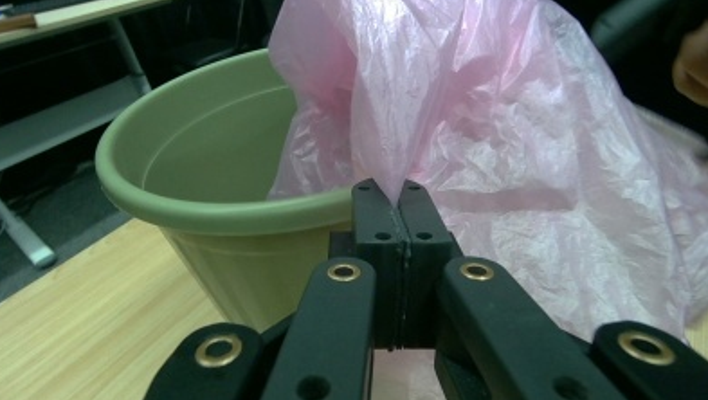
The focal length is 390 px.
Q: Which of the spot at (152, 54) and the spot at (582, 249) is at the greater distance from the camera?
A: the spot at (152, 54)
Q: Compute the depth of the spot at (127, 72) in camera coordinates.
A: ~1923 mm
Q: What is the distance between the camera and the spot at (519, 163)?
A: ~157 mm
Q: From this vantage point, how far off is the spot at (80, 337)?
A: ~349 mm
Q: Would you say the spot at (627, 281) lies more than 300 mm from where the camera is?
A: no
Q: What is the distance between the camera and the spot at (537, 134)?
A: ~159 mm
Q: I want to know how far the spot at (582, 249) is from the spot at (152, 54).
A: ~2247 mm
